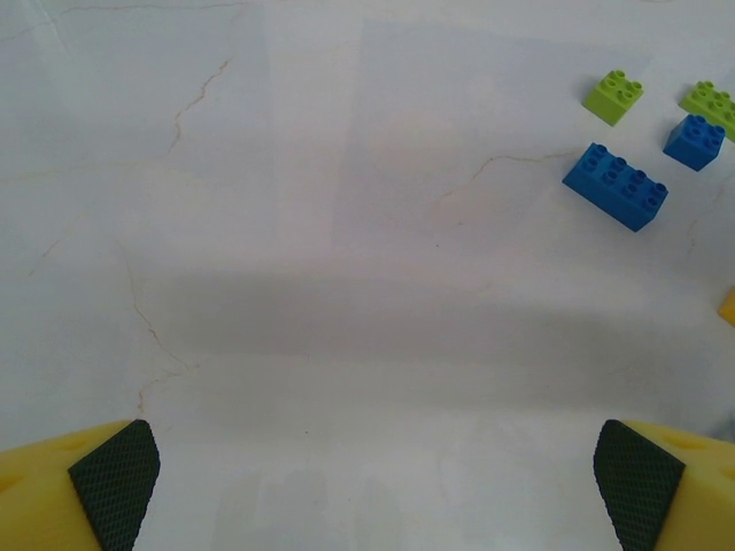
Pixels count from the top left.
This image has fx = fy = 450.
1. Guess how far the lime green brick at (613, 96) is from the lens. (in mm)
352
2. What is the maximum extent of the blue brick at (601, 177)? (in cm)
6.2
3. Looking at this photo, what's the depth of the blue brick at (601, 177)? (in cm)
31.2
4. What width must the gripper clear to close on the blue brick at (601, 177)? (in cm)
3.6
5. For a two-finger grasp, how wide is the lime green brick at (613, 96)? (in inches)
1.2
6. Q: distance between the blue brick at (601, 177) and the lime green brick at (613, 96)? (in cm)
8.8
